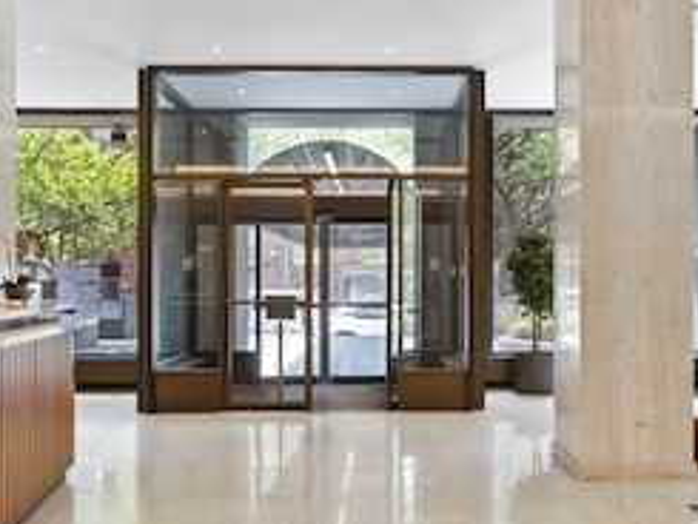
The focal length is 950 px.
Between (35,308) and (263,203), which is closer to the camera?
(35,308)

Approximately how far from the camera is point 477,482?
6.82 meters

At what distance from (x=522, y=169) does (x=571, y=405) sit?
21.3 ft

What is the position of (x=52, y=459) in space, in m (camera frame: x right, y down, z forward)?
(-2.00, 1.35, 6.53)

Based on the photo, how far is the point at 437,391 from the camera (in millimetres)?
10555

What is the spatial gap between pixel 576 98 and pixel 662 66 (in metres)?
0.66

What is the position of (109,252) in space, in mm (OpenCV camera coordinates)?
(-3288, -129, 13361)

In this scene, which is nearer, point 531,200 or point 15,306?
point 15,306

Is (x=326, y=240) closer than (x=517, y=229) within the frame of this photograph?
Yes

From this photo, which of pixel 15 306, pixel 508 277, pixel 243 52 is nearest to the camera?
pixel 15 306

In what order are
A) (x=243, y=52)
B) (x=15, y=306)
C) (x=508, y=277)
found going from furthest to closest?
(x=508, y=277), (x=243, y=52), (x=15, y=306)

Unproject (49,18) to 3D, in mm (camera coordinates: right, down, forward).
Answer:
(-2683, -2197, 8803)

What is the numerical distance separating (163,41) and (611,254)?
5.08 m

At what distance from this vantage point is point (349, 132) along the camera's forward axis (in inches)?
436

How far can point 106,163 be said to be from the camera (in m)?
13.5

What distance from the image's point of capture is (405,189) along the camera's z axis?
10887 millimetres

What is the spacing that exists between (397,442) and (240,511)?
106 inches

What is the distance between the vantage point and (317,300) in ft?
36.0

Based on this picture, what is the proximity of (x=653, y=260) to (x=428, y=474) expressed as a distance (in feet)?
7.67

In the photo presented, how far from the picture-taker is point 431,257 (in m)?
10.8

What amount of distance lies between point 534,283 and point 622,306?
492 cm

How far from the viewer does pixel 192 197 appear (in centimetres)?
1080

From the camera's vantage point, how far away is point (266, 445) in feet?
27.6
